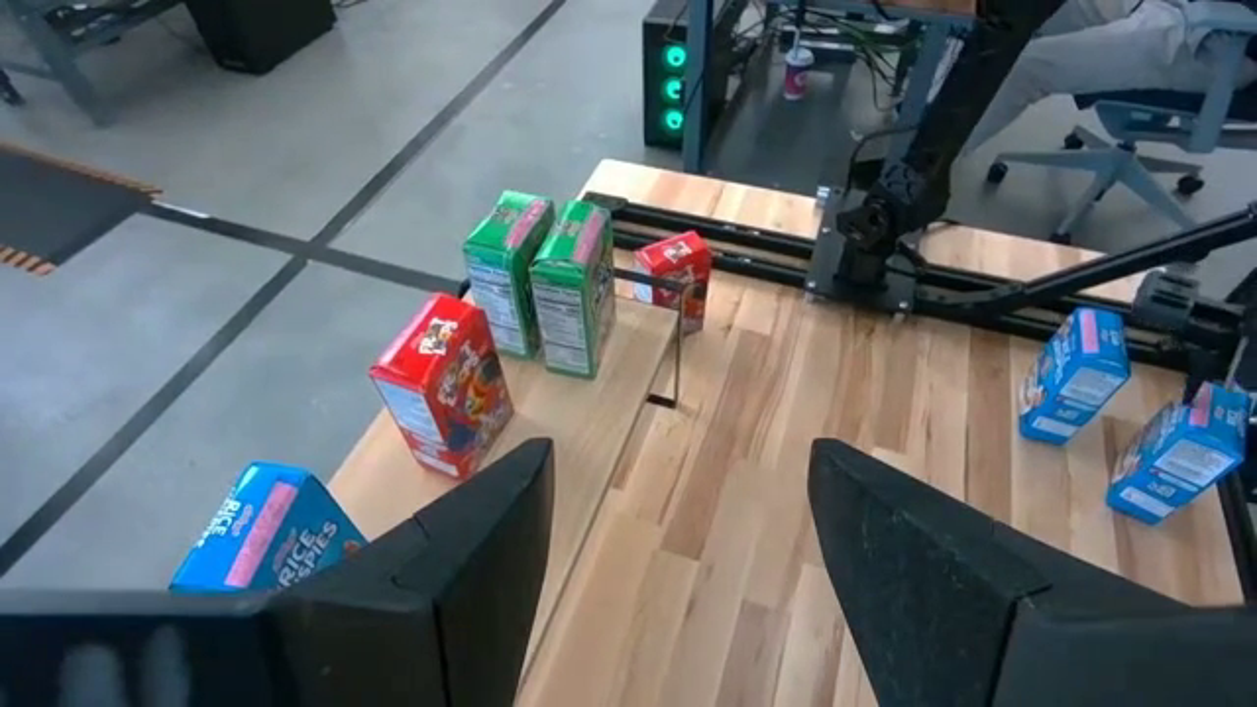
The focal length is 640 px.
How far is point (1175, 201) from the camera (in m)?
2.06
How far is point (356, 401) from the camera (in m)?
1.73
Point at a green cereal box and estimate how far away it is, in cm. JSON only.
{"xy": [574, 293], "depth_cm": 44.9}
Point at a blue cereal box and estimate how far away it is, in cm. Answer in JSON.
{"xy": [1081, 372], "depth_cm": 56.4}
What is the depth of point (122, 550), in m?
1.47
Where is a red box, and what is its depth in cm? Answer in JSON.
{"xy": [438, 376], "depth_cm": 39.2}
